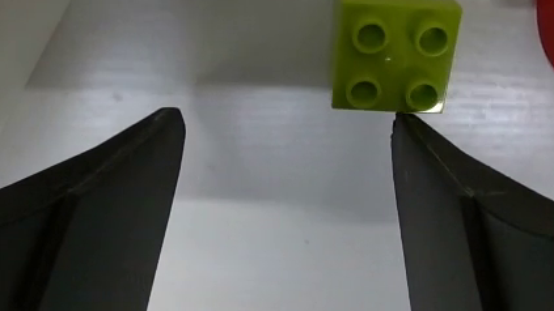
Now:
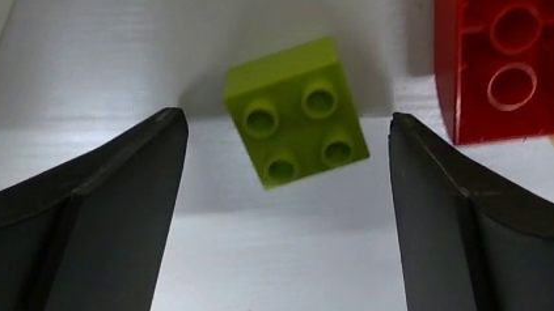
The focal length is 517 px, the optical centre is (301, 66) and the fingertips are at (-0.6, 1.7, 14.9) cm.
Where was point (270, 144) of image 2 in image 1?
[366, 63]
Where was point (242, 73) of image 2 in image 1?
out of view
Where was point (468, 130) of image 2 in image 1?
out of view
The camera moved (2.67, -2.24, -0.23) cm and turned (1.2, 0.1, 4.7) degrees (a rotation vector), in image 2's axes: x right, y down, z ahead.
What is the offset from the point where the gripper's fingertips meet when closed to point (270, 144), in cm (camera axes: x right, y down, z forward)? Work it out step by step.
In image 1: (366, 63)
Lens distortion: small
With the camera's turn undone = (366, 63) rotated by (-1.2, -0.1, -4.7) degrees = (365, 69)
Shift in x = 365 − 270 = 95 px
Pixels from centre = 365 − 301 = 64 px
Depth = (focal length × move right − pixels from centre × move ahead) / shift = (517 × 2.67 − 64 × (-0.23)) / 95 = (1380.39 − (-14.72)) / 95 = 1395.11 / 95 = 14.7 cm
Right of the camera = (x − centre x) × depth / focal length = (270 − 301) × 14.7 / 517 = -0.9 cm
Down from the camera = (y − centre y) × depth / focal length = (144 − 66) × 14.7 / 517 = 2.2 cm
Offset = (right, down, depth) − fingertips = (-0.9, 2.2, 14.7) − (-0.6, 1.7, 14.9) = (-0.3, 0.5, -0.2) cm
Between the fingers? yes
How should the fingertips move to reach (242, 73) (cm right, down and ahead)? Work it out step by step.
In image 1: out of view, so can't triangulate
Estimated depth ≈ 14.2 cm
Right of the camera = (x − centre x) × depth / focal length = (242 − 301) × 14.2 / 517 = -1.6 cm
Down from the camera = (y − centre y) × depth / focal length = (73 − 66) × 14.2 / 517 = 0.2 cm
Offset = (right, down, depth) − fingertips = (-1.6, 0.2, 14.2) − (-0.6, 1.7, 14.9) = (-1.0, -1.5, -0.7) cm
Between the fingers? maybe
